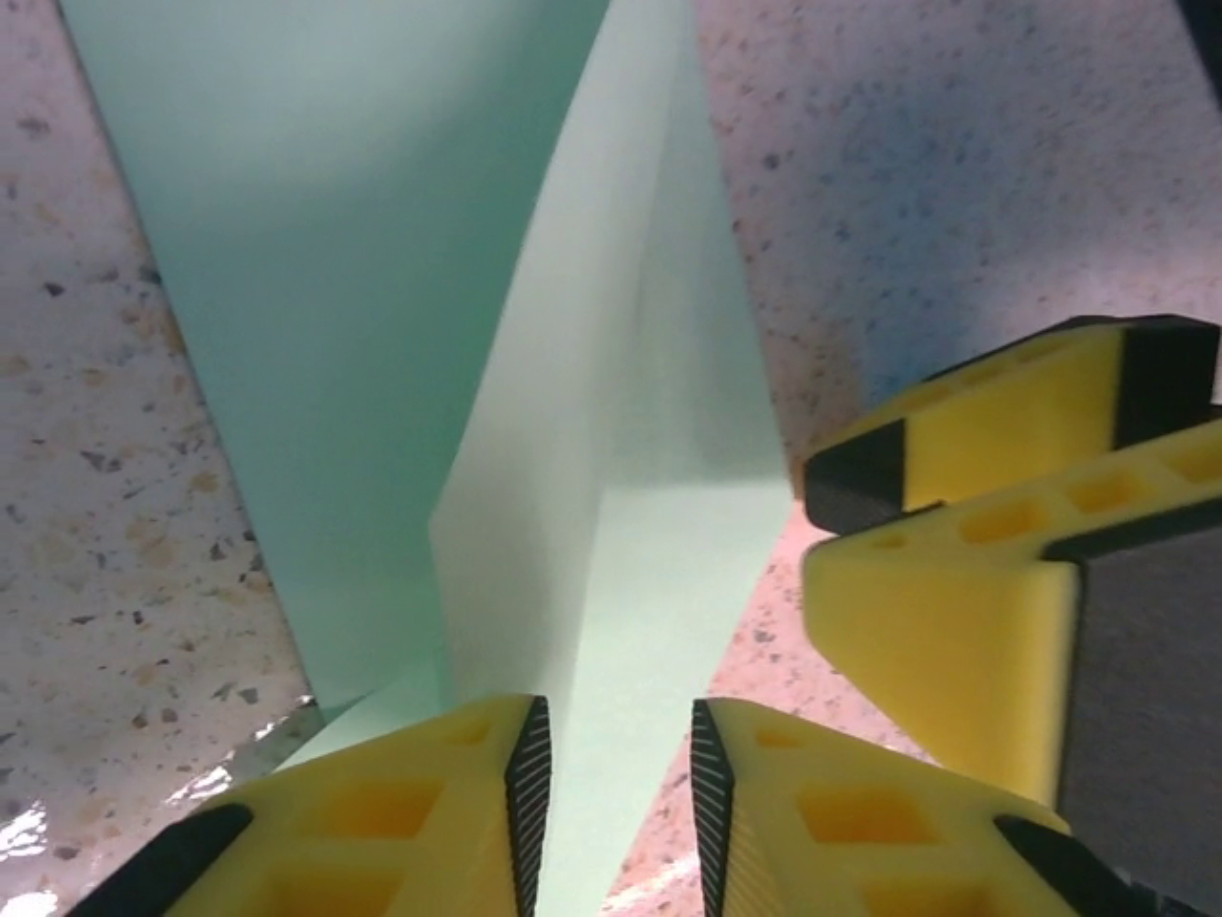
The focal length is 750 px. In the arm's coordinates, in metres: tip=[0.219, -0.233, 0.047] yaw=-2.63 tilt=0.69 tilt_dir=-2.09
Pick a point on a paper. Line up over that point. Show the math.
Paper: pixel (333, 163)
Spot straight below the gripper: (489, 635)
Gap right in the image: about -0.023 m
Gap up in the image: about 0.072 m
Image right, in the arm's axes = (cos(yaw), sin(yaw)) = (cos(-2.63), sin(-2.63)) = (-0.872, -0.490)
Image up, in the arm's axes = (-sin(yaw), cos(yaw)) = (0.490, -0.872)
Move = gap right * image right + gap up * image up = -0.023 * (-0.872, -0.490) + 0.072 * (0.490, -0.872) = (0.055, -0.052) m
Goal = tip + move = (0.219, -0.233) + (0.055, -0.052) = (0.274, -0.285) m
Distance to move = sqrt(0.055^2 + (-0.052)^2) = 0.076 m
Lined up to begin with (within 0.02 m)? 0.076 >= 0.02, so no
